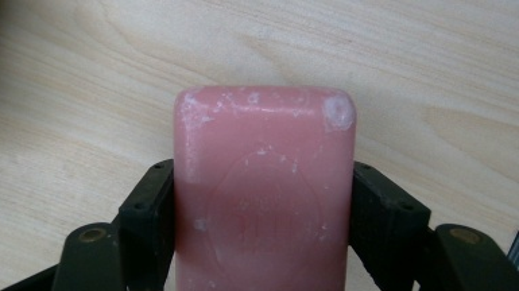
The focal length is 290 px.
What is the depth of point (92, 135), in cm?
13.9
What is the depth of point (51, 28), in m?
0.136
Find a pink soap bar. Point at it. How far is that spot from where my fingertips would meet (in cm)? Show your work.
Where the fingertips would meet: at (255, 178), depth: about 11.2 cm
Pink soap bar: at (263, 138), depth: about 7.7 cm
Ahead = object depth - fingertip depth = 7.7 - 11.2 = -3.5 cm
Right of the fingertips: about -0.1 cm
Down from the fingertips: about -1.3 cm
Straight-line distance = sqrt(ahead^2 + right^2 + down^2) = sqrt((-3.5)^2 + (-0.1)^2 + (-1.3)^2) = 3.7 cm
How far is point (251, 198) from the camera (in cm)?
7.9
